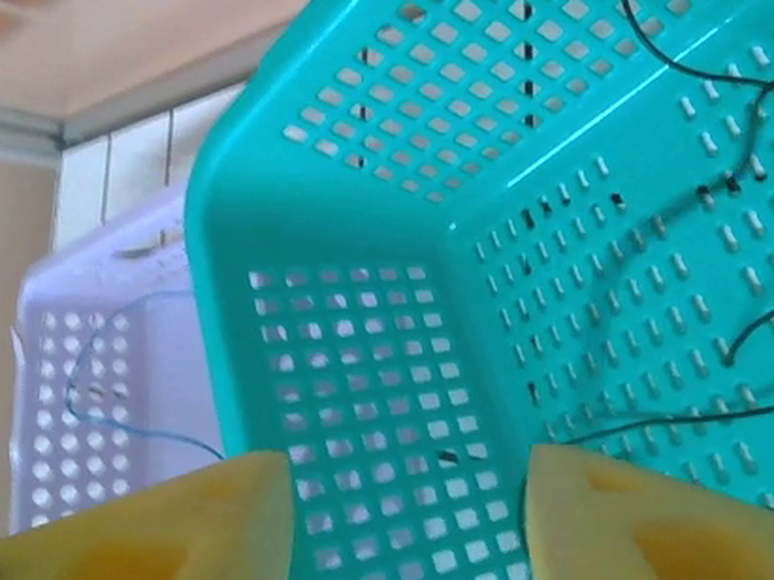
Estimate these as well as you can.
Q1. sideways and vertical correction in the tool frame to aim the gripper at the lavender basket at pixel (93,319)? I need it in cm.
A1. Left: 19.5 centimeters, then down: 20.1 centimeters.

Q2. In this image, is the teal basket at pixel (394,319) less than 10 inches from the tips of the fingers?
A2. Yes.

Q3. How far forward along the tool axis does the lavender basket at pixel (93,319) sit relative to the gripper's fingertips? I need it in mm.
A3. 325 millimeters.

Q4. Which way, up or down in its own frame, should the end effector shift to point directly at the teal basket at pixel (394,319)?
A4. Down.

